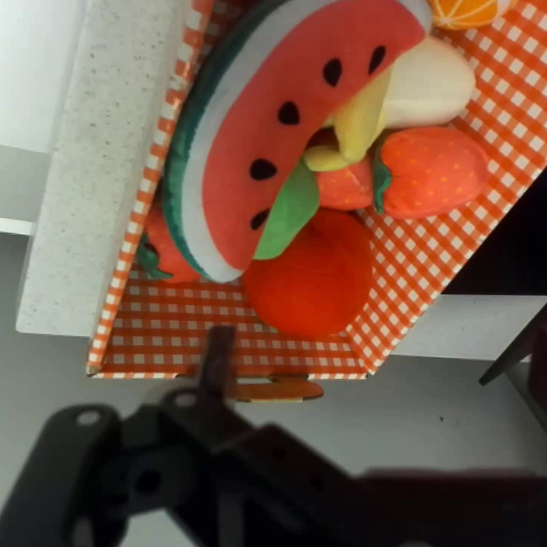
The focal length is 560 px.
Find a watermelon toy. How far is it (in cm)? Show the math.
Location: (304, 52)
Edges: (208, 56), (311, 135)
Span in pixels = √((311 − 208)² + (135 − 56)²) = 130 px
Actual span ≈ 4.7 cm
Distance = focal length × actual span / span in pixels = 560 × 4.7 / 130 = 20.2 cm
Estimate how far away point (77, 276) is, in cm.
37.0
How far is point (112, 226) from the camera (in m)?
0.35
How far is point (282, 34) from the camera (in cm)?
18.7
